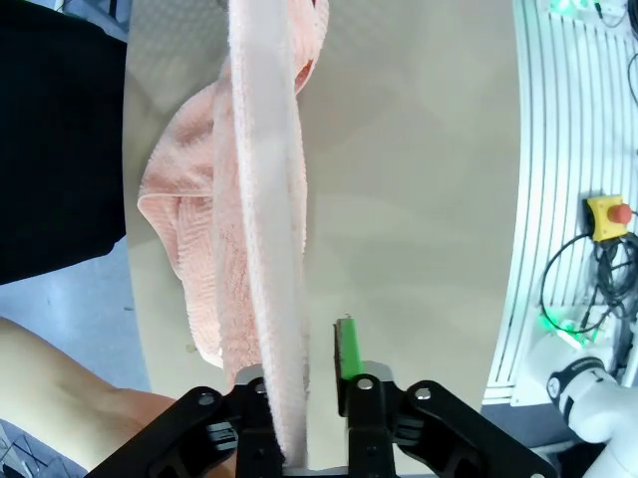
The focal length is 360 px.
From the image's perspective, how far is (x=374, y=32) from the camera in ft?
1.422

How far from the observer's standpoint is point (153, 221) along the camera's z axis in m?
0.524

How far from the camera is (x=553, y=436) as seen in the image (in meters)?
1.541

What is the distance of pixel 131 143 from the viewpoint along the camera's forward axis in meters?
0.506

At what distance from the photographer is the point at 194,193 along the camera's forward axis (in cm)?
49.5

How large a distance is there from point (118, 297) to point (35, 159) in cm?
143.1

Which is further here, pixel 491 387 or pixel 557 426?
pixel 557 426

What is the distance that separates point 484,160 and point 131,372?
6.322 ft

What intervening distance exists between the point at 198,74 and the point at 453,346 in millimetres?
561

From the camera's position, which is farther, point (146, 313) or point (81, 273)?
point (81, 273)

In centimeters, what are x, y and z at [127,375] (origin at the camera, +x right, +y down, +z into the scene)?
(-104.2, 71.5, 170.1)

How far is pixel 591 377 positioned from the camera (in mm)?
462

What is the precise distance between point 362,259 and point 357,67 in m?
0.267

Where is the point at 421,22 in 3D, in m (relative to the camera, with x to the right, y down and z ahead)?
(0.144, -0.310, 0.422)

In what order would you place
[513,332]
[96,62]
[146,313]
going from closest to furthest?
[96,62]
[146,313]
[513,332]

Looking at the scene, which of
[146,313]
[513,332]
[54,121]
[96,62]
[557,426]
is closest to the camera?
[54,121]

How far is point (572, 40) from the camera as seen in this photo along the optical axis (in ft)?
1.656

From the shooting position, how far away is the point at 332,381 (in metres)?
0.554

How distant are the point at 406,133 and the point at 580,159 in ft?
1.335

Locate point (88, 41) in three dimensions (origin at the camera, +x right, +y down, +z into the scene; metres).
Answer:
(-0.364, -0.324, 0.425)

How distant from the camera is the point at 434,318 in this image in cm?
51.1

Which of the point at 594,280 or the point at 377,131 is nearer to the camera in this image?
the point at 377,131

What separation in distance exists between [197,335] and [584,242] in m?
0.748
